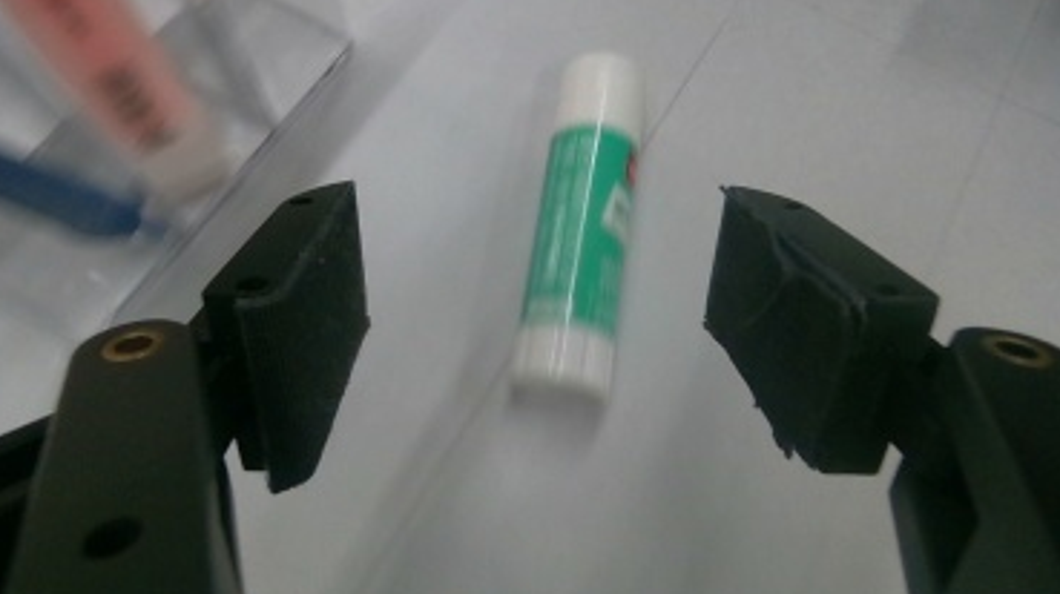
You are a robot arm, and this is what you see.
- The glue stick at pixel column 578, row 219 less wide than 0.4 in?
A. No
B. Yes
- A
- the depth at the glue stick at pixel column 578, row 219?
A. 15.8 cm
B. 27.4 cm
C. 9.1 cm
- A
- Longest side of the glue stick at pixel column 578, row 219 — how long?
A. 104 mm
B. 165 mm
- A
